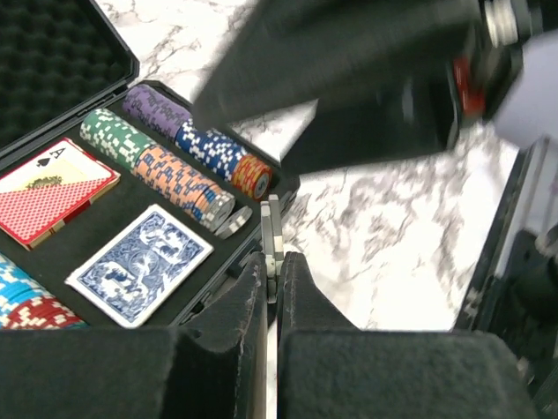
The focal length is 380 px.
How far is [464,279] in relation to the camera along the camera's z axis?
0.423 meters

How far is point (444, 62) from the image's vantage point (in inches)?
3.76

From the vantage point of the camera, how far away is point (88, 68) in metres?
0.408

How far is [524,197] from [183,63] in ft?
1.659

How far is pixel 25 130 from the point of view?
0.365 meters

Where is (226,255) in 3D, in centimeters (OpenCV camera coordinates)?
(-4.5, 3.9, 32.8)

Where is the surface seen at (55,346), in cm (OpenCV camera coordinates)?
(-1.9, 1.2, 3.4)

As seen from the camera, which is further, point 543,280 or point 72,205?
point 543,280

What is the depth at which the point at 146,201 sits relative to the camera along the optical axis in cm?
34.2

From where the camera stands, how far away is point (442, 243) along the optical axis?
44.5cm

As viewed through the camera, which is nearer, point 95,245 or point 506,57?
point 506,57

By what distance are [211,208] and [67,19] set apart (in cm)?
25.3

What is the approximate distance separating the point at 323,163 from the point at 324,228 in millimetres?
243

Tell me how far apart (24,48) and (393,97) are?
1.204 feet

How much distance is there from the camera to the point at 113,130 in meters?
0.357

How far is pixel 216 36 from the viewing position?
575mm

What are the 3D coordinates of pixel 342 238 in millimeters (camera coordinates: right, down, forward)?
(71, 32, 422)

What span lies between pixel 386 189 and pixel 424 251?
0.091 meters

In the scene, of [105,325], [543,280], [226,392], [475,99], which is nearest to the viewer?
[226,392]

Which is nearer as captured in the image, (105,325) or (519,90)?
(105,325)

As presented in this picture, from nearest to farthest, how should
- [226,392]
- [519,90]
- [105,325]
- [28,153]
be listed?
[226,392], [105,325], [28,153], [519,90]

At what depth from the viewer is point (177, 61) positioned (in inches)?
20.79

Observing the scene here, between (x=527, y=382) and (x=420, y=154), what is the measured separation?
1.065ft
